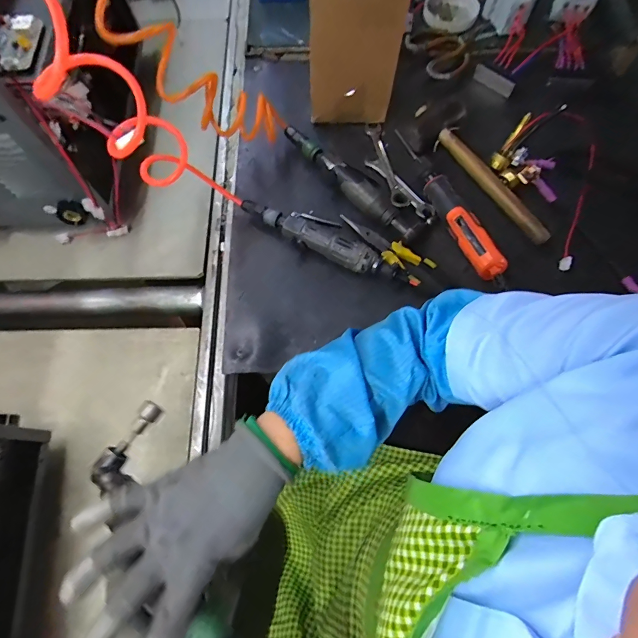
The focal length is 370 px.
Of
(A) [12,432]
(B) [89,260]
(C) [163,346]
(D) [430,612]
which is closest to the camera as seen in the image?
(D) [430,612]

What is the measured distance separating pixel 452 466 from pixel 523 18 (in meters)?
0.832

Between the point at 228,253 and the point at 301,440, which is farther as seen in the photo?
the point at 228,253

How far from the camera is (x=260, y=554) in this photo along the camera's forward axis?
0.673 m

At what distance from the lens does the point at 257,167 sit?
651mm

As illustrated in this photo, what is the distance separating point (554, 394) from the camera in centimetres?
23.9

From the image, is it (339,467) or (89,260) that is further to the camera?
(89,260)

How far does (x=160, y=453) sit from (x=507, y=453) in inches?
16.35

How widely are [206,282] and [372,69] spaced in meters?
0.415

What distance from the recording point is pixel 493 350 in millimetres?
296

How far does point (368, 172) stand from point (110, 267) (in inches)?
17.87

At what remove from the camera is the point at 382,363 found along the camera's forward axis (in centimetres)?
34.4

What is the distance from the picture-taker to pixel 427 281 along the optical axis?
0.543 m

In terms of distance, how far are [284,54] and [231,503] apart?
798mm

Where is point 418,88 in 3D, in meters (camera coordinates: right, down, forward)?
(0.172, -0.400, 0.641)

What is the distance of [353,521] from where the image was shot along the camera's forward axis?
0.536 meters

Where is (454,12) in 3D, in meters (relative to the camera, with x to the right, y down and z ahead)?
(0.281, -0.633, 0.765)

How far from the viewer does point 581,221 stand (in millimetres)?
515

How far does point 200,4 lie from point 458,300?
3.054 ft

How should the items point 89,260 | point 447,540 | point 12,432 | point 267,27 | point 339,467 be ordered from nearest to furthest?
point 447,540, point 339,467, point 12,432, point 89,260, point 267,27

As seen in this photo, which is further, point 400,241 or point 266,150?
point 266,150

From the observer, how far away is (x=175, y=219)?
613 mm

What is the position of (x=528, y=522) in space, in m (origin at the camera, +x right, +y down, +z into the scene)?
(0.127, 0.123, 0.224)
